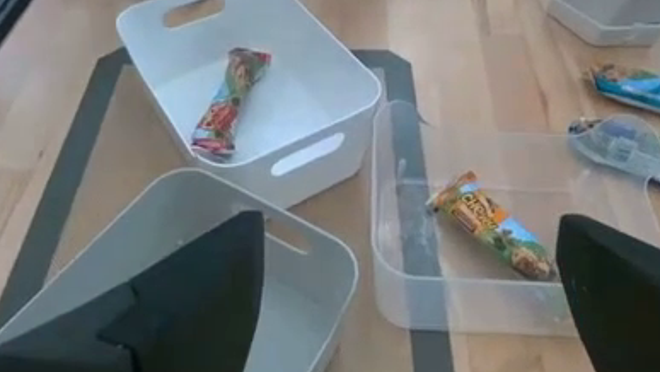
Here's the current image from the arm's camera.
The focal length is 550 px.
Which lies at a shorter distance from the camera: the point at (99, 96) or the green-brown bar at pixel (495, 226)? green-brown bar at pixel (495, 226)
For this image, determine the depth of the tubs at pixel (411, 243). (in meters) Number only. 0.408
Out of the point at (490, 323) and the point at (476, 23), which one is the farther away? point at (476, 23)
For the point at (2, 215) and the point at (430, 287), how much farther from the camera is the first, in meters? Number only. 0.111
does the point at (316, 258) exceed 0.2 metres in distance from the camera
(yes/no) Yes.
